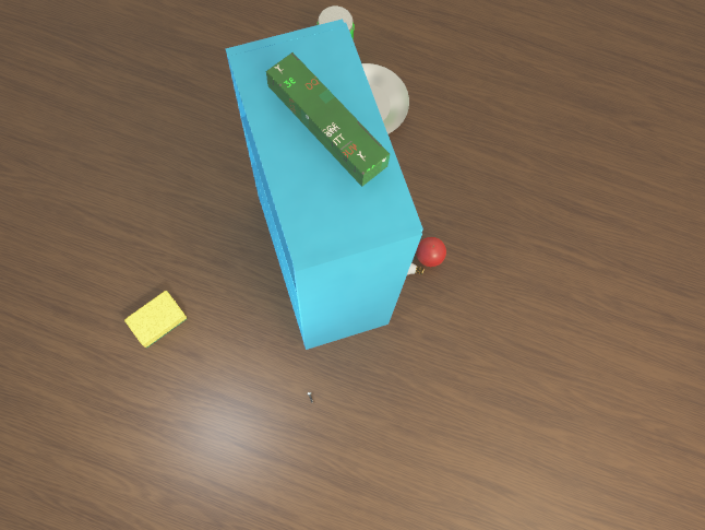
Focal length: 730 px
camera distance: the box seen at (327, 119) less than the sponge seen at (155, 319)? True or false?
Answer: true
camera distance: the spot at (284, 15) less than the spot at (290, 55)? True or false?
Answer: false
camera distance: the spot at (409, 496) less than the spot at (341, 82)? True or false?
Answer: false
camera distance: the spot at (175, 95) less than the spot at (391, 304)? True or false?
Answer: false
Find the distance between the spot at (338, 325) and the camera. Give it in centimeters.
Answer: Approximately 135 cm.
